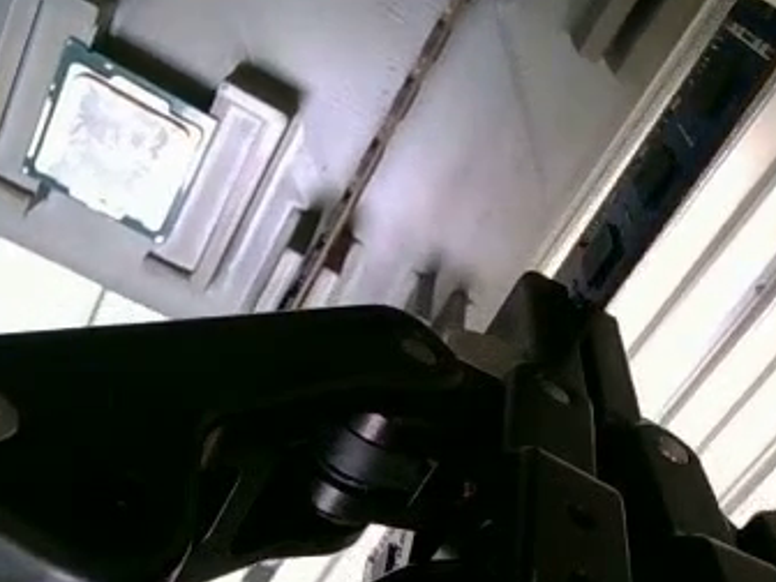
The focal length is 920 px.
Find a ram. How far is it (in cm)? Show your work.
Pixel: (689, 130)
Edge pixels: (583, 293), (773, 7)
Apparent span = √((773 - 583)² + (293 - 7)²) = 343 px
Real span ≈ 5.2 cm
Distance from the camera = focal length × real span / apparent span = 920 × 5.2 / 343 = 13.9 cm
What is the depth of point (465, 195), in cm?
24.0
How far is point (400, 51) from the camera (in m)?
0.222
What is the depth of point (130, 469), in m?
0.075
